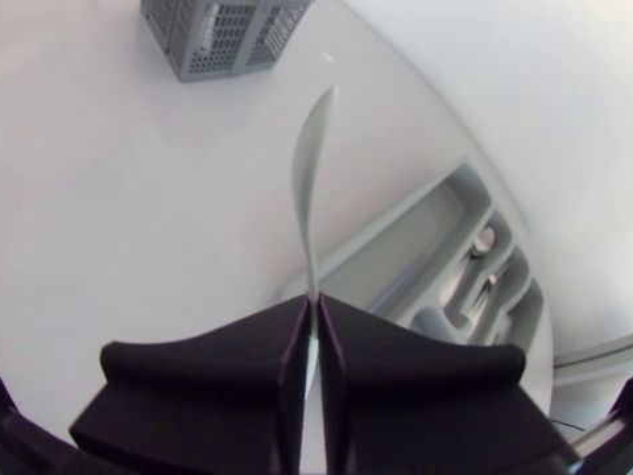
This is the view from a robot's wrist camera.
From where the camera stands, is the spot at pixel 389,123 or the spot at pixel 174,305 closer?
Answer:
spot at pixel 174,305
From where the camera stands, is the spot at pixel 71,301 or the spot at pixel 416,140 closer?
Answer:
spot at pixel 71,301
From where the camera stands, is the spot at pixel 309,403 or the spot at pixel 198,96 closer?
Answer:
spot at pixel 309,403
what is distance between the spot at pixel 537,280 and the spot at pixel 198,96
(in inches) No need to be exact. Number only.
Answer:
22
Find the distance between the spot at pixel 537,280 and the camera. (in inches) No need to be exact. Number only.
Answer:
15
